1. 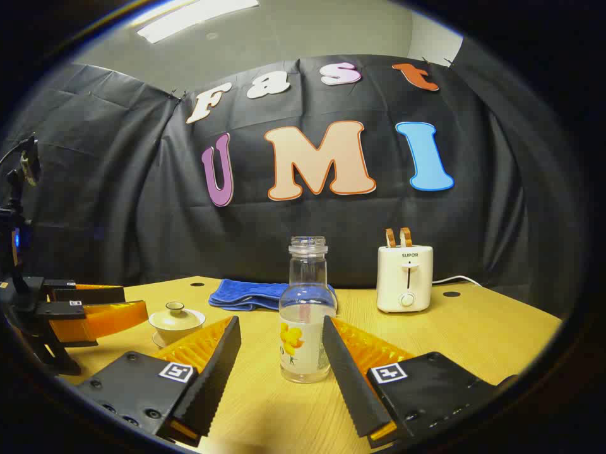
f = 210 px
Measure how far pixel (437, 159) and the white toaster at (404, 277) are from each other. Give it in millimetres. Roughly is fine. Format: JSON {"answer_mm": 469}
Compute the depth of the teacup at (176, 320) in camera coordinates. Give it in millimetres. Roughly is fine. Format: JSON {"answer_mm": 203}
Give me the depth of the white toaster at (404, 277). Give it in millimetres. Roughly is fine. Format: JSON {"answer_mm": 363}
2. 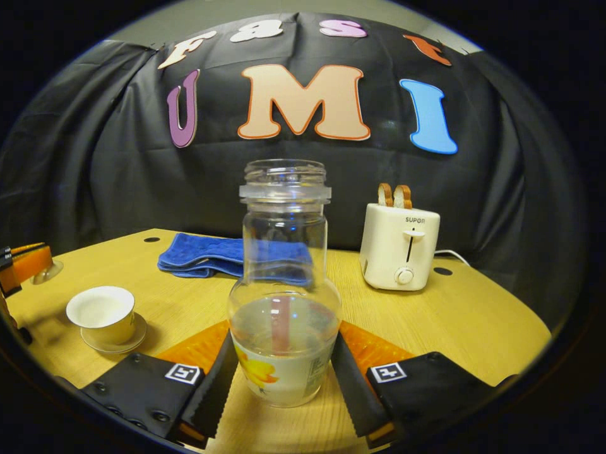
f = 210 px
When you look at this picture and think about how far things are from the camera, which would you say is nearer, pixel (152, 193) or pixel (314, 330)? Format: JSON {"answer": "pixel (314, 330)"}
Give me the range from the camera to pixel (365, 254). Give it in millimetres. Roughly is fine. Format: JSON {"answer_mm": 397}
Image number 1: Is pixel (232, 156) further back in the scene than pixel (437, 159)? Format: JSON {"answer": true}
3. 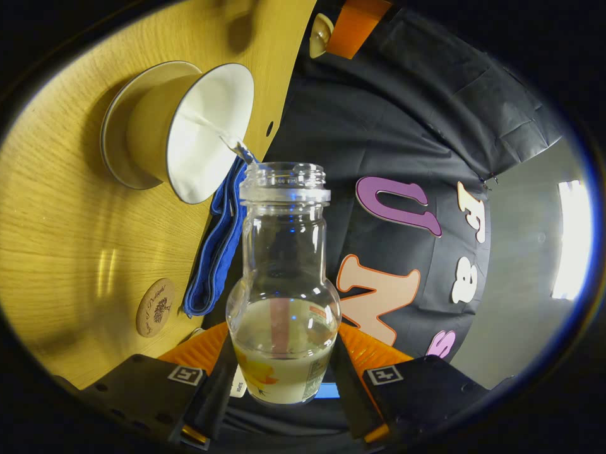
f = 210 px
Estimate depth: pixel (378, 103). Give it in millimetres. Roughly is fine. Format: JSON {"answer_mm": 656}
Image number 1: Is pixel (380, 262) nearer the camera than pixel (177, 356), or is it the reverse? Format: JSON {"answer": "pixel (177, 356)"}
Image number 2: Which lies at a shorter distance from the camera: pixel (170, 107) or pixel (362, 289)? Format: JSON {"answer": "pixel (362, 289)"}
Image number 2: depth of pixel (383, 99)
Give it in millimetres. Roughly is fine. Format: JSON {"answer_mm": 428}
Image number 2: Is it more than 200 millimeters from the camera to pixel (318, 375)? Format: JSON {"answer": false}
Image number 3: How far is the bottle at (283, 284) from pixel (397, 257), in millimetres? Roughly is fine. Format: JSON {"answer_mm": 621}
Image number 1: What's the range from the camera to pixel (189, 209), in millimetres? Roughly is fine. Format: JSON {"answer_mm": 831}
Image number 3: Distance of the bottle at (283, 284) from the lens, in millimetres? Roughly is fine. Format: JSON {"answer_mm": 89}
